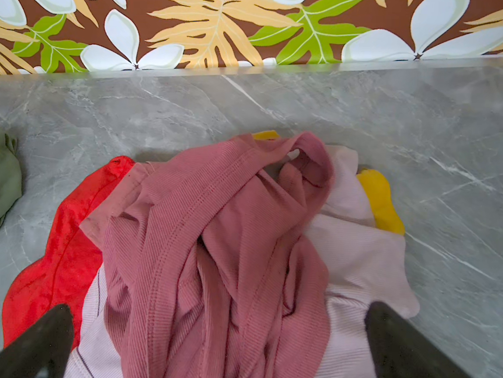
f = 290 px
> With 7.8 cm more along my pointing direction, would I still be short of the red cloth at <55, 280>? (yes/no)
yes
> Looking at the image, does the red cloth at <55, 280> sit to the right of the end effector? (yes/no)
no
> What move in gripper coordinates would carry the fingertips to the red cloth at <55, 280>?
16.4 cm to the left, 16.2 cm down, 15.6 cm forward
